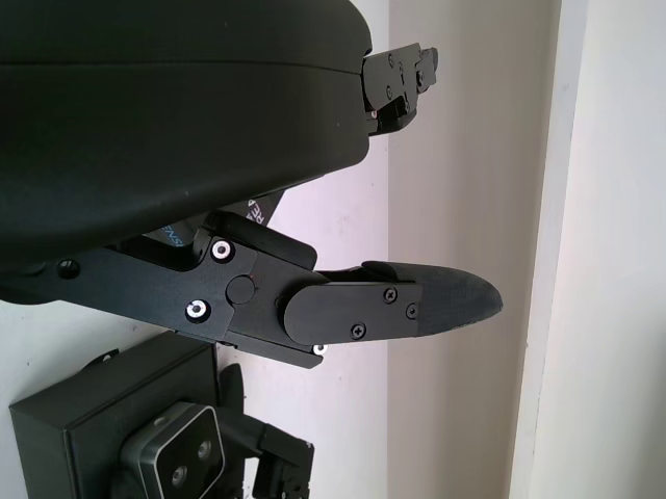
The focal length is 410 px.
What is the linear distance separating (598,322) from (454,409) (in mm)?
211

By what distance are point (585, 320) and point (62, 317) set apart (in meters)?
0.531

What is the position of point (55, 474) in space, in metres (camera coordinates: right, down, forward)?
(-0.104, 0.086, 0.152)

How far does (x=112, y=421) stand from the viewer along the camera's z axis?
0.158m

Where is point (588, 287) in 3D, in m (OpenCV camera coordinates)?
(0.303, 0.049, 0.479)

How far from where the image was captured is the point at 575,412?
52.6 centimetres

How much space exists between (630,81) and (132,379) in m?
0.510

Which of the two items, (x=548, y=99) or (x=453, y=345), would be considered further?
(x=453, y=345)

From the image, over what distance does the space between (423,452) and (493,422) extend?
0.381 ft

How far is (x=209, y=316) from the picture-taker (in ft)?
0.269

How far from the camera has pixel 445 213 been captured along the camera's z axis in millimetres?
487

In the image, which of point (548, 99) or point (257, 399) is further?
point (548, 99)

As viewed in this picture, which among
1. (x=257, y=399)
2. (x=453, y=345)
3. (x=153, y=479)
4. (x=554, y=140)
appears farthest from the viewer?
(x=453, y=345)

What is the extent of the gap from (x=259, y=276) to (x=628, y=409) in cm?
60.5

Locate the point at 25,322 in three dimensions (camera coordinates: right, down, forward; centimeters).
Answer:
(-12.1, 3.0, 15.9)

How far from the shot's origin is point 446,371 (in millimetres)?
538

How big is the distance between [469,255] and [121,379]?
0.409 metres

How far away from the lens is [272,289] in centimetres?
8.7

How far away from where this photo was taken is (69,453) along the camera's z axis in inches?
5.76

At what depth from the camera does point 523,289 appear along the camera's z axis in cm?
47.4

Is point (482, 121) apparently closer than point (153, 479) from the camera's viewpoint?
No

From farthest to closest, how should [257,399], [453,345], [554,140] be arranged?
[453,345] > [554,140] > [257,399]

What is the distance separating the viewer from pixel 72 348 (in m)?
0.177
